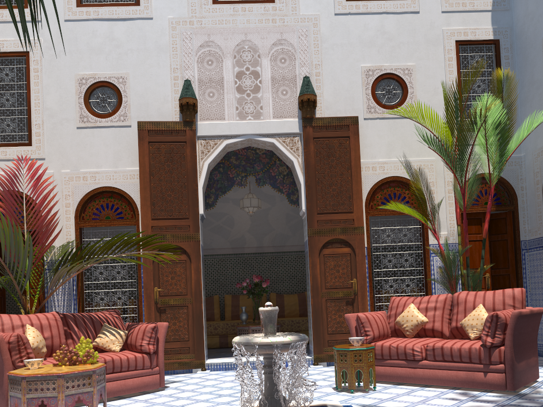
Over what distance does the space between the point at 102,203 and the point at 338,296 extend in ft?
8.40

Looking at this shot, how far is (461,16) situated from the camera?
5698mm

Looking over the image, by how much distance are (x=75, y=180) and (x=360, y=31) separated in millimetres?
3312

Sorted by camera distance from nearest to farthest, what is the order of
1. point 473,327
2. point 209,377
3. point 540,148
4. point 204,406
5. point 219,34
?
point 204,406 < point 473,327 < point 209,377 < point 540,148 < point 219,34

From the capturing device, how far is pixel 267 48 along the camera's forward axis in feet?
18.1

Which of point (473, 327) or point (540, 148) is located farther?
point (540, 148)

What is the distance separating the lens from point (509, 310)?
3.46 meters

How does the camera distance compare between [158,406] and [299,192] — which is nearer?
[158,406]

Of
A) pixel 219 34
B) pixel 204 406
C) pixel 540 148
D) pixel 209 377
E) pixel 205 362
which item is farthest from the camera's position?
pixel 219 34

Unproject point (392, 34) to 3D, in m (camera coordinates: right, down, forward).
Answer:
(1.27, -1.74, 5.63)

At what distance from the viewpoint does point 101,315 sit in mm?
4104

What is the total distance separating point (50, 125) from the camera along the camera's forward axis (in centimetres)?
526

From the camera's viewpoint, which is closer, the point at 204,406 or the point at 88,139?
the point at 204,406

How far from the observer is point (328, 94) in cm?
547

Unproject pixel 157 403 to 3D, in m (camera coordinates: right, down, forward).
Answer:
(-0.81, 1.41, 3.39)

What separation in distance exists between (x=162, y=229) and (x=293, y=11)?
2645 mm

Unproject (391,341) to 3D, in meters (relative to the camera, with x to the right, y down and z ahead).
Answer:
(0.95, 1.08, 3.87)

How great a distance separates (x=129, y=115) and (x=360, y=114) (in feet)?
7.78

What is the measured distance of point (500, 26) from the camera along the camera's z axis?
5701mm

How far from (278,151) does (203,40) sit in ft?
4.47

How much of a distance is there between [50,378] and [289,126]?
346 cm

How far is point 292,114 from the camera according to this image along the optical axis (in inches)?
213

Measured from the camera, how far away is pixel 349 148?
5.30 m
